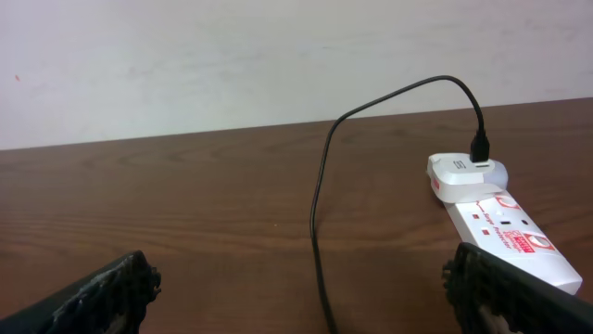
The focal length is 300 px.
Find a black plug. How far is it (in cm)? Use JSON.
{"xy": [480, 144], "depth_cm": 31.0}
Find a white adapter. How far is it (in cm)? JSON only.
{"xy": [495, 225], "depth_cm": 28.1}
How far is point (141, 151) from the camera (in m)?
0.62
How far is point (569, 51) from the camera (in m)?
0.51
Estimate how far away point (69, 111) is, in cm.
66.9
